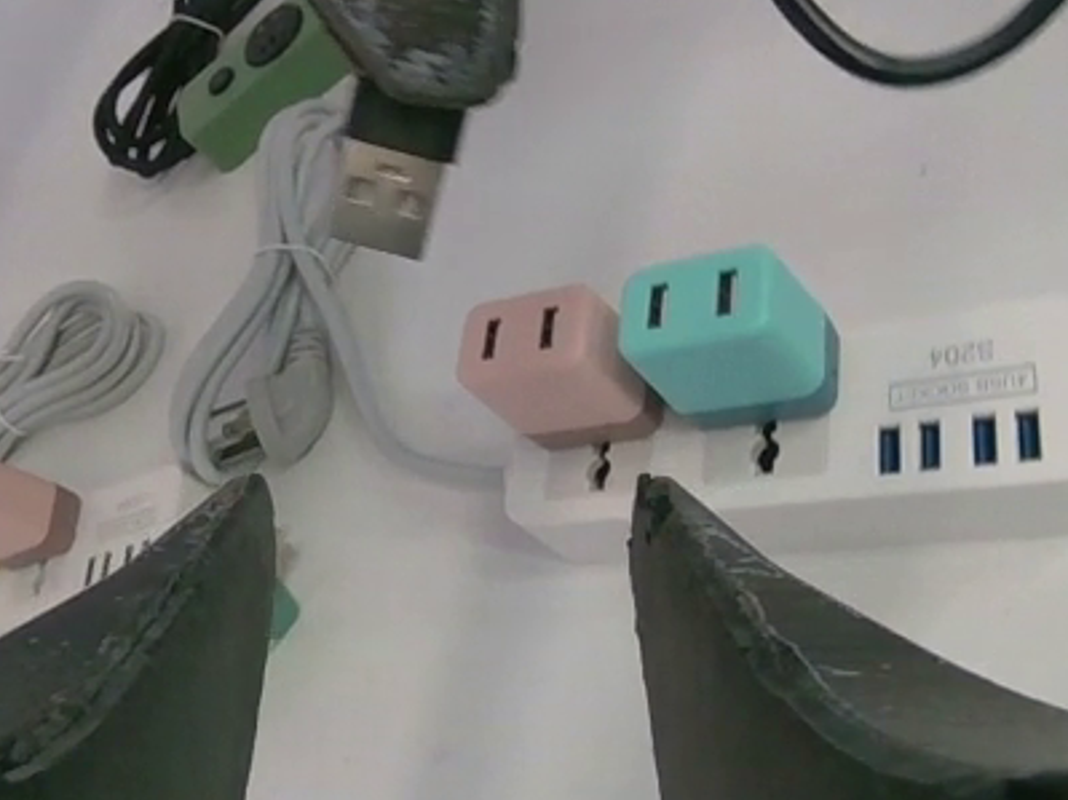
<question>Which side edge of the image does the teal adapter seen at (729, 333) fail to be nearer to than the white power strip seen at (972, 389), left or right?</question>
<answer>Right</answer>
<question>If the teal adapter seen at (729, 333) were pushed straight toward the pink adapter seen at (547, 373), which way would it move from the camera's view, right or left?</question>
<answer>Left</answer>
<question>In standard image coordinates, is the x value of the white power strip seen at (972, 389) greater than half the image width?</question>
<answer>Yes</answer>
